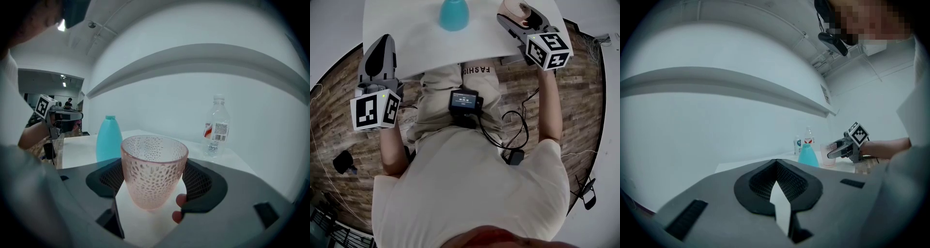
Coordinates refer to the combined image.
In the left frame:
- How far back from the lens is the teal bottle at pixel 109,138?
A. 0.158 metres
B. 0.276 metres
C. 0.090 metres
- A
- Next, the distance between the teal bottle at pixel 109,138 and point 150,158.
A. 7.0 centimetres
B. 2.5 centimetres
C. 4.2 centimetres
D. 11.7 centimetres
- D
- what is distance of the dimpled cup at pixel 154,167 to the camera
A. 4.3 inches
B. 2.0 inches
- B
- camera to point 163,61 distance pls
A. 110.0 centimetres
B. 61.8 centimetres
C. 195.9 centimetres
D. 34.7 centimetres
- B
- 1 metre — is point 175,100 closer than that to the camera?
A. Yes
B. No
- A
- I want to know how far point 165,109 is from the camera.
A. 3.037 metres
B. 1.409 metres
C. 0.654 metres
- C
